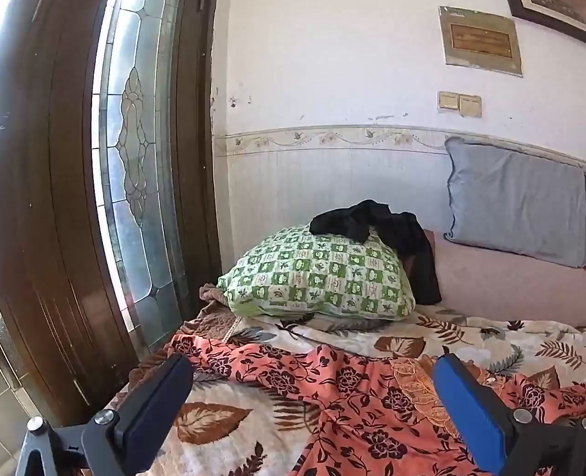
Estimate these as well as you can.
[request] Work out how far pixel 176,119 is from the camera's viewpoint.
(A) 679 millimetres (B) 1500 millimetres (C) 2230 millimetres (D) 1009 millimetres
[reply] (D)
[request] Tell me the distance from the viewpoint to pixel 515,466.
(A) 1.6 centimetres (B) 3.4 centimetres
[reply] (B)
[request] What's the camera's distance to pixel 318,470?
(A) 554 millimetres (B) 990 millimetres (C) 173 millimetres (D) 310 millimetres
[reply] (D)
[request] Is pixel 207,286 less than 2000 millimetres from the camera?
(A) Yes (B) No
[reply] (A)
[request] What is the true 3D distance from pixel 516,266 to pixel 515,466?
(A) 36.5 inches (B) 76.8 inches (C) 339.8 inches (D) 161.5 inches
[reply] (A)
